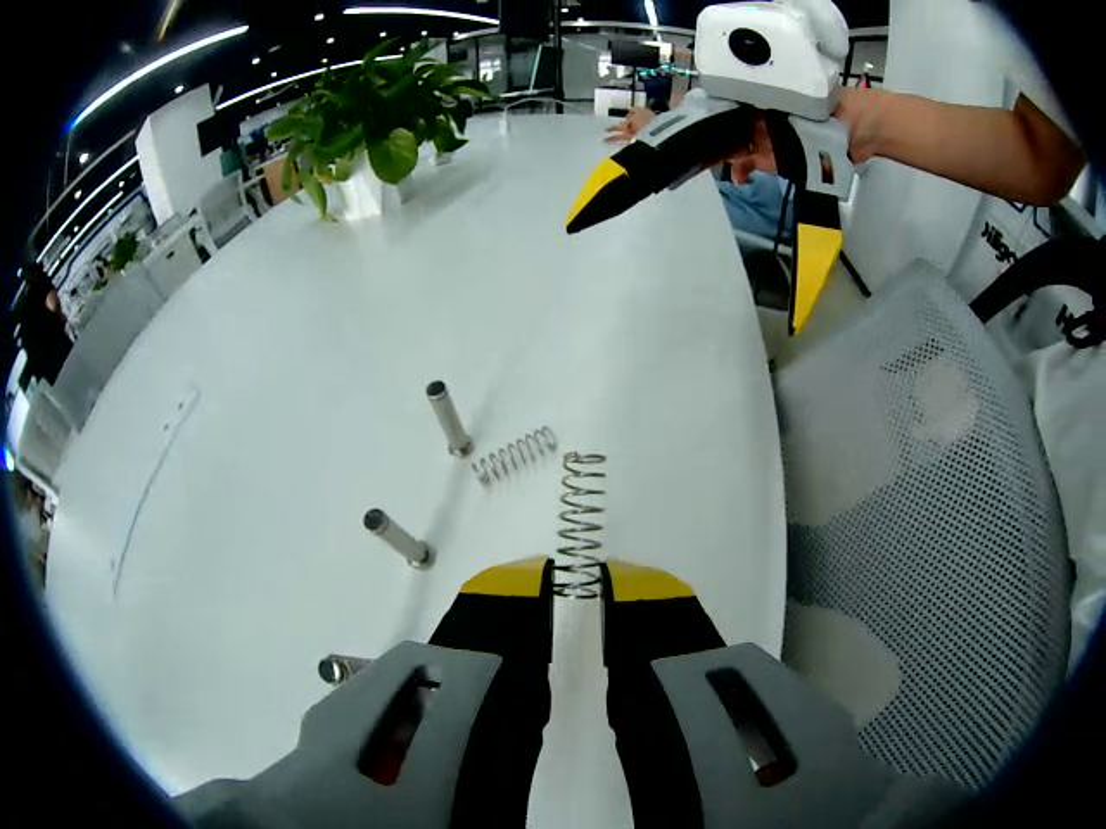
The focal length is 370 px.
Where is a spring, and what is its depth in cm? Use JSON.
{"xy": [527, 449], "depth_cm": 22.6}
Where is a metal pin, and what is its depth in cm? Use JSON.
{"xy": [458, 439], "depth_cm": 21.3}
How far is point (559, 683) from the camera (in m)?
0.141
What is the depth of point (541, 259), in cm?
36.8
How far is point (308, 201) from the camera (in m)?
0.650
